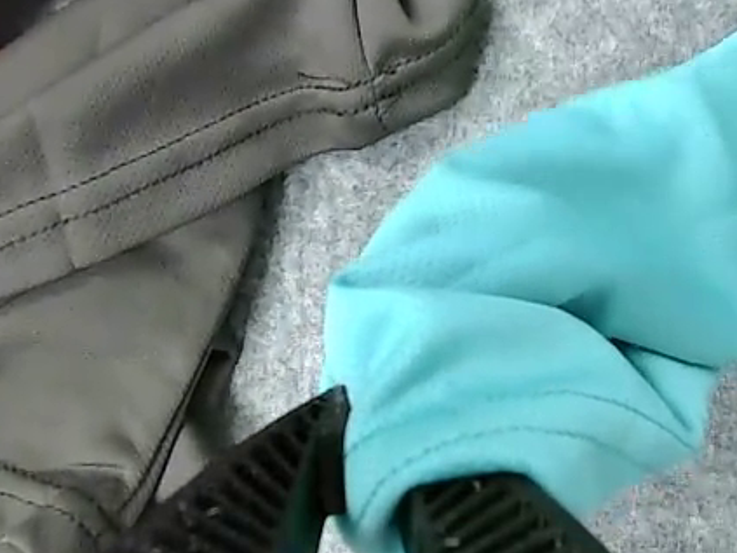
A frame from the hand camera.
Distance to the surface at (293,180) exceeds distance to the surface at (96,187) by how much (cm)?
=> 3.3
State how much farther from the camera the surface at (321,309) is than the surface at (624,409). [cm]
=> 9.9
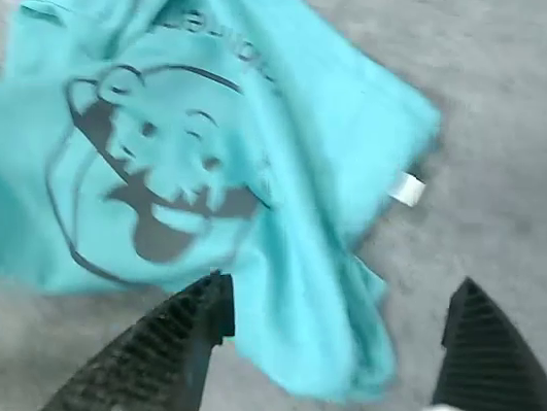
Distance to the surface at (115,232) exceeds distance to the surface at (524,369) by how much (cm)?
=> 16.5
